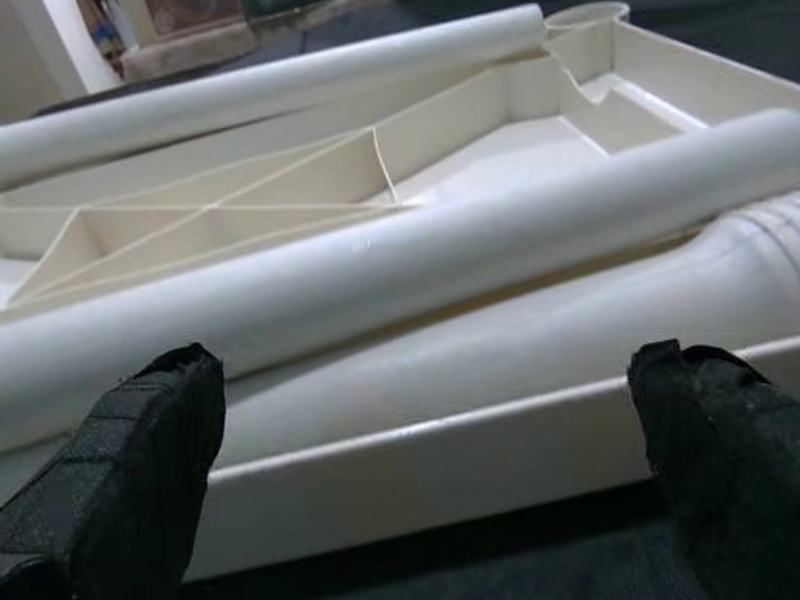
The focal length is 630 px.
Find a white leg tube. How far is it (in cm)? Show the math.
Location: (254, 300)
Edge pixels: (319, 237), (351, 336)
Apparent size = sqrt((351 - 319)^2 + (336 - 237)^2) = 104 px
Physical size ≈ 2.6 cm
Distance from the camera = focal length * physical size / apparent size = 630 * 2.6 / 104 = 15.8 cm
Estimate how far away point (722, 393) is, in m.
0.080
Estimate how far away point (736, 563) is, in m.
0.075
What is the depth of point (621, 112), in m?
0.286
